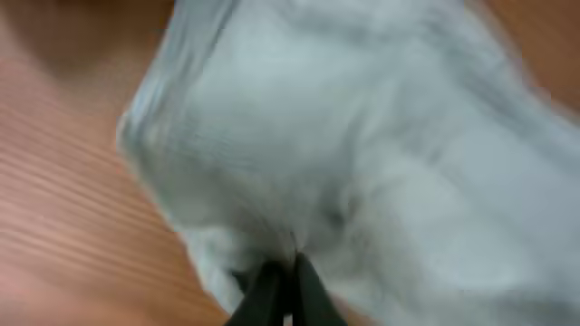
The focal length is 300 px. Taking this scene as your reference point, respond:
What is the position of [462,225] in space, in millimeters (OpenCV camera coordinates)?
(186, 66, 316)

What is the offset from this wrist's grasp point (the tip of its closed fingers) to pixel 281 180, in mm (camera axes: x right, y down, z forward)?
(-7, -20, 156)

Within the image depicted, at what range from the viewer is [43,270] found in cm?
21.6

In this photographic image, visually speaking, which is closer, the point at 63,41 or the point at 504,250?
the point at 63,41

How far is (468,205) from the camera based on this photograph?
311mm

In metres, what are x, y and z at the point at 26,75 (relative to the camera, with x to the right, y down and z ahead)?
(-0.171, -0.057, 0.188)

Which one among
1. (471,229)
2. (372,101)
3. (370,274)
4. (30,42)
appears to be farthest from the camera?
(471,229)

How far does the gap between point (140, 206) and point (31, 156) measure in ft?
0.254

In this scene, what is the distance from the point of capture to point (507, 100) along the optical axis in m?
0.295

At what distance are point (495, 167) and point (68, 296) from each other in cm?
40.9

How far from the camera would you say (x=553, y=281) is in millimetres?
365

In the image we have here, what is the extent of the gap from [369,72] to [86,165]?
234 mm

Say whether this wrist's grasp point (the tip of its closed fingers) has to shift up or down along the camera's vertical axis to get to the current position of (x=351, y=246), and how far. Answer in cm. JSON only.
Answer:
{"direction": "down", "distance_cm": 4.5}

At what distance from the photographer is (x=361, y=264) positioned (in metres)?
0.285

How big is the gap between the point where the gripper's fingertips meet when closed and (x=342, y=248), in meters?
0.193

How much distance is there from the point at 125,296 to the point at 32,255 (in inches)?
2.84

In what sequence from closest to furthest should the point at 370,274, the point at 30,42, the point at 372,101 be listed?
the point at 30,42
the point at 372,101
the point at 370,274

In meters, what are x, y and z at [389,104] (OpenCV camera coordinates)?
(0.089, -0.054, 0.265)

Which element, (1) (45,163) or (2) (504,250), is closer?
(1) (45,163)

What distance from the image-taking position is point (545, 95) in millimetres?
307

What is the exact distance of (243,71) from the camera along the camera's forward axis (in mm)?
229

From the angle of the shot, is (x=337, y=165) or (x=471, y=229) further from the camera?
(x=471, y=229)

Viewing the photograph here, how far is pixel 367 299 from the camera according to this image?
0.288 meters

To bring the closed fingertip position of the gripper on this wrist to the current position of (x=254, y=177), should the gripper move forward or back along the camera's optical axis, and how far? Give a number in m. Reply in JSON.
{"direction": "forward", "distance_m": 0.149}

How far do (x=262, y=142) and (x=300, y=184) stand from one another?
1.94 inches

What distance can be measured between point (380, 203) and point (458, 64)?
0.150 m

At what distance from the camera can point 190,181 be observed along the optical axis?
0.232 m
